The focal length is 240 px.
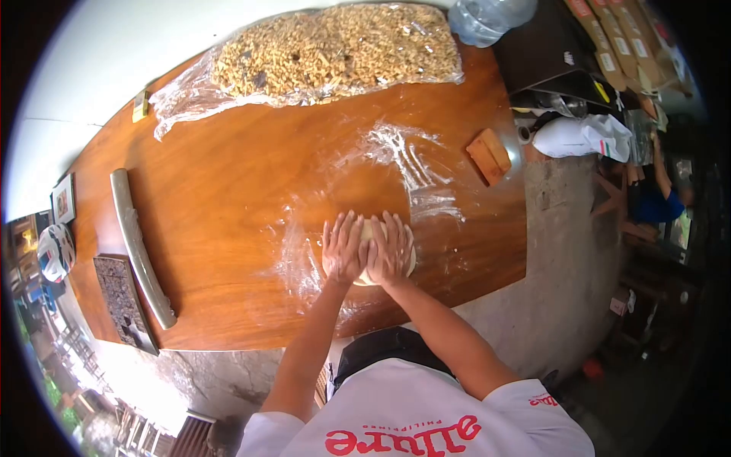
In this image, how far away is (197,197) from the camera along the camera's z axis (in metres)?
0.498

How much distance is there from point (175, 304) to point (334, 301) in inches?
22.60

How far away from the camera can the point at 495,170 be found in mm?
550

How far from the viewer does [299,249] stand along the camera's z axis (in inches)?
21.67

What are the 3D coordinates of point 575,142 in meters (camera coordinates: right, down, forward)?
(1.329, -0.531, 0.948)

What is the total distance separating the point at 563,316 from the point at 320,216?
2.699 m

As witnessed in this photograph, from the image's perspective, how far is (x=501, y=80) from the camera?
1.699 feet

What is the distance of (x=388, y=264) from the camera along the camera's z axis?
0.505m

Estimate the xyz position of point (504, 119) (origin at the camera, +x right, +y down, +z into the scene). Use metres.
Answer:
(0.405, -0.311, 0.543)

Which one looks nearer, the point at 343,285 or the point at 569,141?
the point at 343,285

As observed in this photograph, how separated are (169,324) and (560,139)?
221.2cm

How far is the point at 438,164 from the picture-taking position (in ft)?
1.808

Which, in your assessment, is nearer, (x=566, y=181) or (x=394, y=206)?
(x=394, y=206)

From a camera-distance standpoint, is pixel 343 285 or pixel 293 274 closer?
pixel 343 285

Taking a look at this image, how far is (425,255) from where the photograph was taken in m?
0.590

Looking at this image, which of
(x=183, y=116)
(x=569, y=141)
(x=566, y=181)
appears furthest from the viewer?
(x=566, y=181)

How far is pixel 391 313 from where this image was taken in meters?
0.610

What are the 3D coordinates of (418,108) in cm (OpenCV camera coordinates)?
(13.3, -29.2, 51.8)

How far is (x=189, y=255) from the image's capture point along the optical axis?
523mm

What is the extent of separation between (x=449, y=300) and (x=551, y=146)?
1.436 meters

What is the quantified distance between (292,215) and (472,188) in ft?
1.511

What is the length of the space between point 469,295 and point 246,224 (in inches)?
26.20

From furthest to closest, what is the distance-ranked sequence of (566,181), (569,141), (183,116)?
(566,181), (569,141), (183,116)
